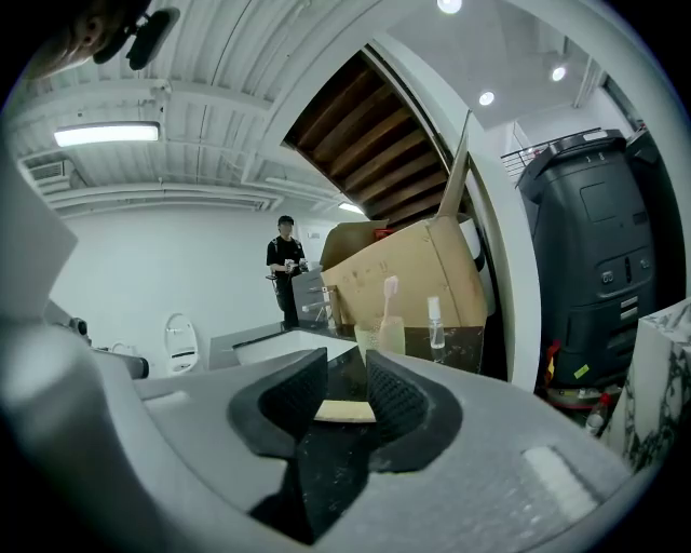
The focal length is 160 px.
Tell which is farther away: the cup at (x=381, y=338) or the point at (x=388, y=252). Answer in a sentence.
The point at (x=388, y=252) sits farther back.
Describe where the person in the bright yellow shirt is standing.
The person standing in the background is wearing a black shirt, not a yellow one, and is near the white wall to the left of the large cardboard box.
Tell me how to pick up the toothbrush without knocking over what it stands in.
Grip its upper end and lift straight up.
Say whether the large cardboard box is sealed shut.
No, its flaps are open.
